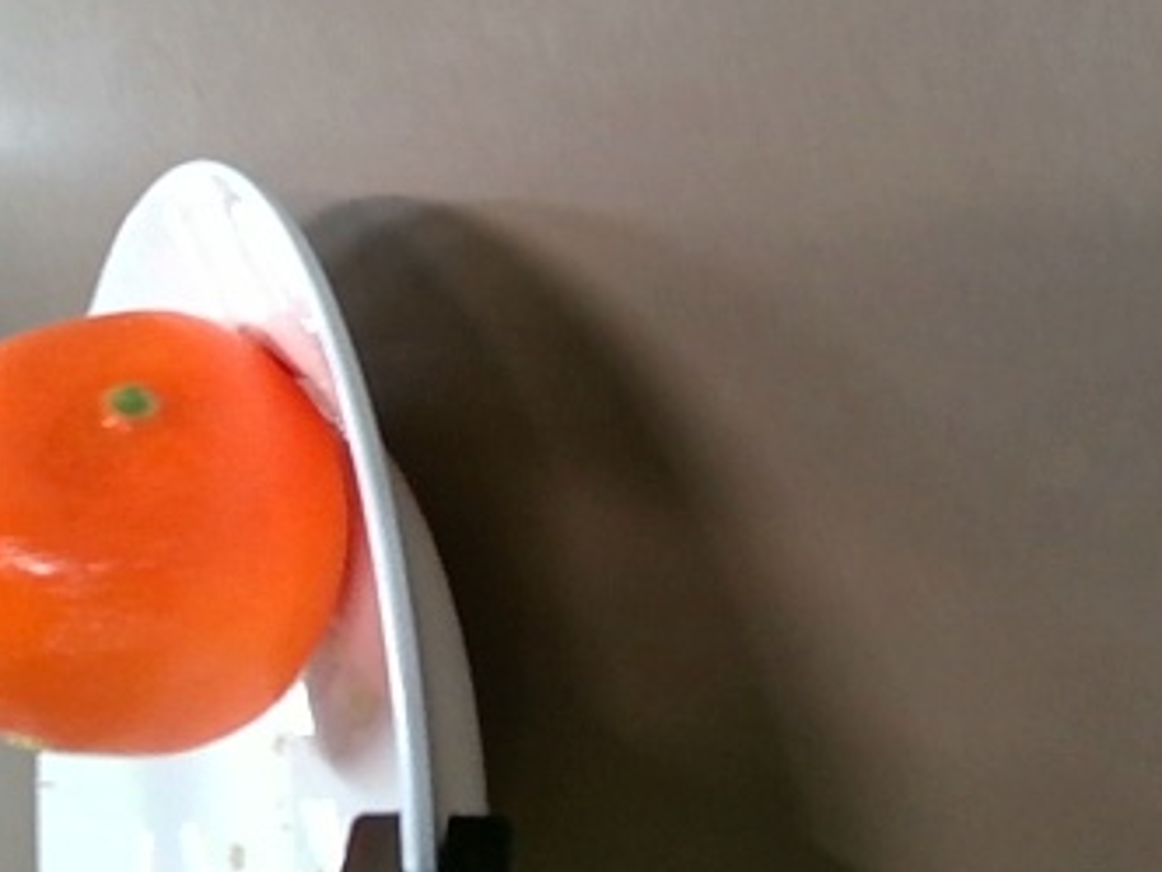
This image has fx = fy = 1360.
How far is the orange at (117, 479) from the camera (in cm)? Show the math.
Real span ≈ 6.9 cm
Edges: (117, 316), (117, 751)
Apparent span = 751 − 316 = 435 px
Distance from the camera = focal length × real span / apparent span = 1360 × 6.9 / 435 = 21.6 cm
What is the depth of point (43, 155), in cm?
41.0
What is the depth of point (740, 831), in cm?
18.3
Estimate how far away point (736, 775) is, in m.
0.183
